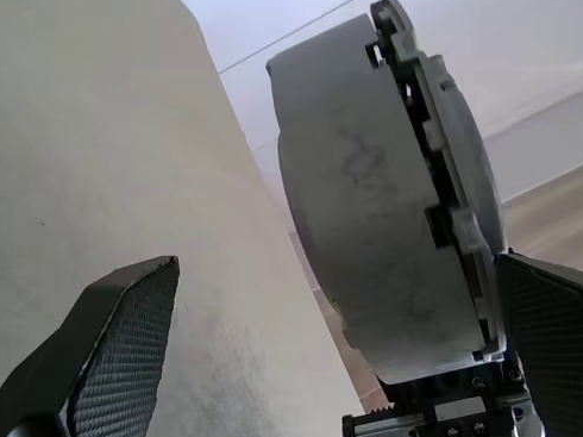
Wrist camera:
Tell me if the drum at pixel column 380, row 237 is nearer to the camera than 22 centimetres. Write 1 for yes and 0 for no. 1
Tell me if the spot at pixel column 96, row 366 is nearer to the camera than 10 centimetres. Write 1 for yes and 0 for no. 1
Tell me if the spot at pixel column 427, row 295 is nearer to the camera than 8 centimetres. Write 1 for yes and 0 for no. 0
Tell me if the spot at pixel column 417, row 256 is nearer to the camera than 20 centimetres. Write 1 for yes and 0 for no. 1
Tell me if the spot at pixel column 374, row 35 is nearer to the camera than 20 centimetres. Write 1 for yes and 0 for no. 1
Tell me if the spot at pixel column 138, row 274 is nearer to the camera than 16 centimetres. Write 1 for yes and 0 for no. 1
